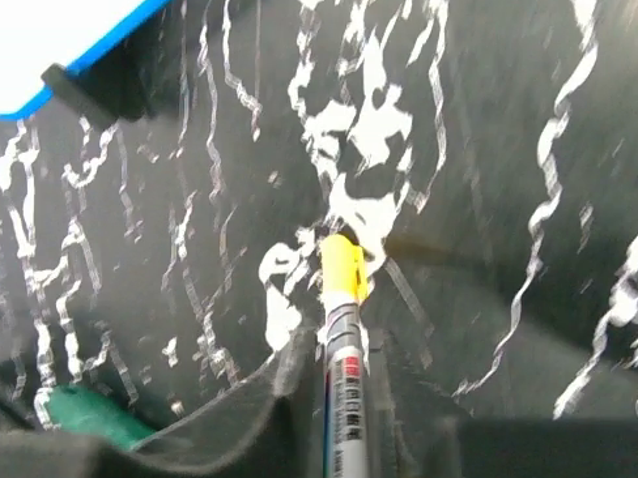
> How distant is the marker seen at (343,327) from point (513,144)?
74 millimeters
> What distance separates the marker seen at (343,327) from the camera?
157 millimeters
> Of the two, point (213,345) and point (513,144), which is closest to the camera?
Point (513,144)
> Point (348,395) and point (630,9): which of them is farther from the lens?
Point (630,9)
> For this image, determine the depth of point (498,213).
174 millimeters
